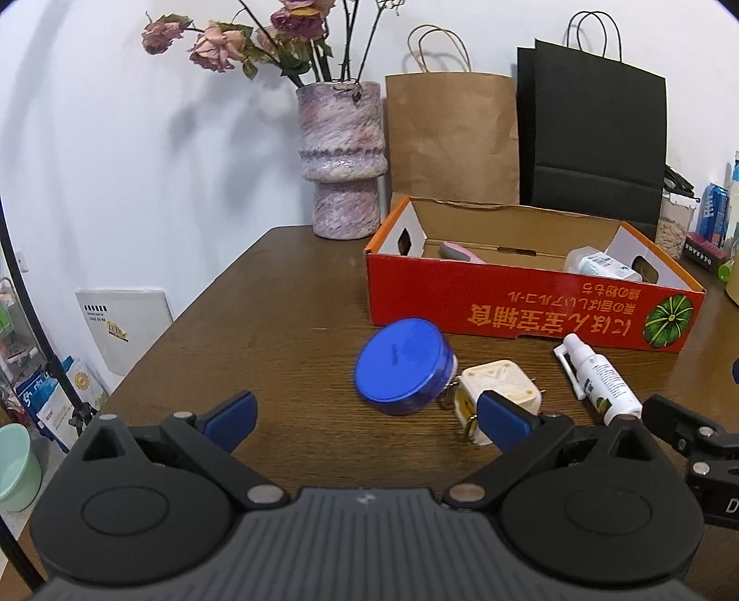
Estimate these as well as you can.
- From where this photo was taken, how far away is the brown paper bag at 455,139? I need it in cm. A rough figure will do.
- 45 cm, roughly.
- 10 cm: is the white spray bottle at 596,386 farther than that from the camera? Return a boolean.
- true
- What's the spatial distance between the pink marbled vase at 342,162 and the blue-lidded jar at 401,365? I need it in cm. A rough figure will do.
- They're about 33 cm apart.
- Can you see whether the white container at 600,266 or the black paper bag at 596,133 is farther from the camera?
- The more distant is the black paper bag.
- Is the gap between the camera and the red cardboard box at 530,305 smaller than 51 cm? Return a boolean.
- true
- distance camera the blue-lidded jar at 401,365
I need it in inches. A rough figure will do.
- Close to 8 in.
